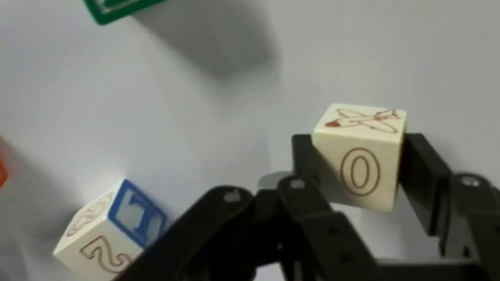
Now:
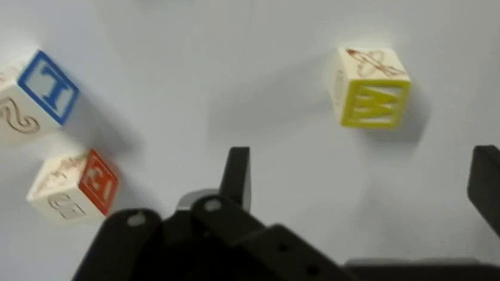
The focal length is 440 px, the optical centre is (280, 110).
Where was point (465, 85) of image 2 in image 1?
out of view
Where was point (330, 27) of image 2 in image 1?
[426, 99]
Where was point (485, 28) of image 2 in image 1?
out of view
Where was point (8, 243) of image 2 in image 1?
out of view
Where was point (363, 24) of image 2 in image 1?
[462, 89]
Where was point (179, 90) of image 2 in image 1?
hidden
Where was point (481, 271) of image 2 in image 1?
on the gripper
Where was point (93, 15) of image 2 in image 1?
[176, 133]
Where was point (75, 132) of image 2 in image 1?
hidden
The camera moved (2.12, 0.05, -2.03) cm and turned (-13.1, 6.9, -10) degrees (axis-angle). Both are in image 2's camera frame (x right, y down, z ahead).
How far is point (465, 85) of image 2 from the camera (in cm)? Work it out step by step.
In image 1: out of view, so can't triangulate
Estimated depth ≈ 25.6 cm
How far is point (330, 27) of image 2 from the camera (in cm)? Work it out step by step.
In image 1: (426, 99)
Lens distortion: small
With the camera's turn undone = (426, 99) rotated by (13.1, -6.9, 10) degrees = (381, 20)
Shift in x = 381 - 330 = 51 px
Pixels from centre = 381 - 280 = 101 px
Depth = (focal length · move right - pixels from centre · move ahead) / shift = (440 · 2.12 - 101 · (-2.03)) / 51 = (932.8 - (-205.03)) / 51 = 1137.83 / 51 = 22.3 cm
